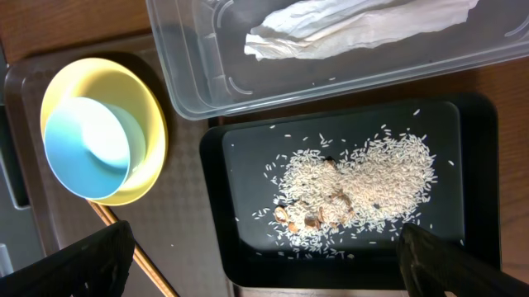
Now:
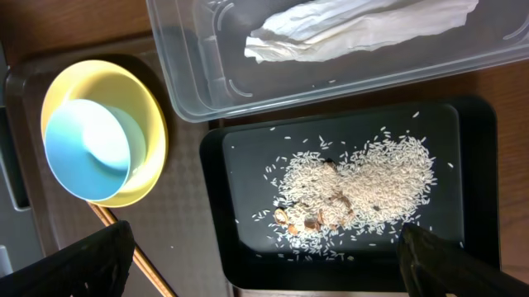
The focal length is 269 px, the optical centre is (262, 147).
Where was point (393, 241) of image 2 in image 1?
[393, 239]
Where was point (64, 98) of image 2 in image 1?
[63, 96]
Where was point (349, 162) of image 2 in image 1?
[349, 160]
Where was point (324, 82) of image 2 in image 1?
[324, 79]
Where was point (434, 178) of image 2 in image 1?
[434, 176]
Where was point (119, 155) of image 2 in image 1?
[119, 153]
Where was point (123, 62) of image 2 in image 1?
[123, 60]
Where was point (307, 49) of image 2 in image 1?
[307, 47]
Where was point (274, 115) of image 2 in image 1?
[273, 113]
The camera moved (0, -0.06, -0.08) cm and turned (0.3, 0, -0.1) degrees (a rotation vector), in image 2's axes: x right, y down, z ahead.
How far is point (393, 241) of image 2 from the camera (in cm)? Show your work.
Same point in image 1: (393, 239)
Lens distortion: small
Corrected for the turn = (393, 239) rotated by (-0.3, 0, 0.1) degrees = (393, 241)
Shift in x = 393 - 393 = 0 px, too small to triangulate
Estimated depth ≈ 29.5 cm
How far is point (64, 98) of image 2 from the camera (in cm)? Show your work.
Same point in image 1: (63, 96)
Lens distortion: small
Corrected for the turn = (63, 96) rotated by (-0.3, 0, 0.1) degrees = (63, 97)
Shift in x = 63 - 64 = -1 px, too small to triangulate
Estimated depth ≈ 34.7 cm
